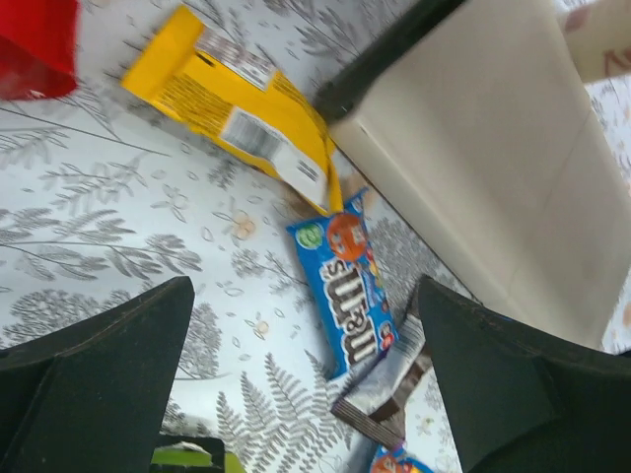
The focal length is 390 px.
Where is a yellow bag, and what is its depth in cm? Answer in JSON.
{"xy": [209, 84], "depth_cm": 19.5}
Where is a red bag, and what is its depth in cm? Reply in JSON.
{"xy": [37, 29], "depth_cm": 12.9}
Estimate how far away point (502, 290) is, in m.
0.343
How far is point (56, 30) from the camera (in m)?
0.133
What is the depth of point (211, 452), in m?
0.214
